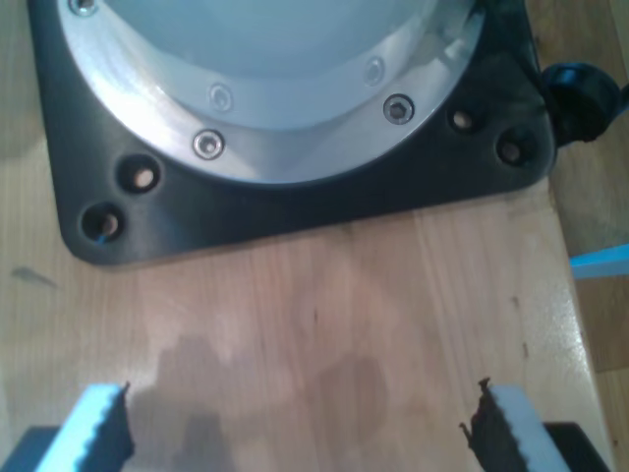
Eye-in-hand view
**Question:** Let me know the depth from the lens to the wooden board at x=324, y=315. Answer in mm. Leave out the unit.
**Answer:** 179

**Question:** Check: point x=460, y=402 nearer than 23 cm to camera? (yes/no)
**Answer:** yes

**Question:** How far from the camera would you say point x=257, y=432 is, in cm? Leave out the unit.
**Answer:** 17.6

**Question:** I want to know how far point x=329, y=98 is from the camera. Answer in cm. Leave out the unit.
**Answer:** 12.1

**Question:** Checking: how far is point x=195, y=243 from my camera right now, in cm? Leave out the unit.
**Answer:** 17.6

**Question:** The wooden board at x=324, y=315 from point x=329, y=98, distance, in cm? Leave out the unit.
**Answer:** 7.7

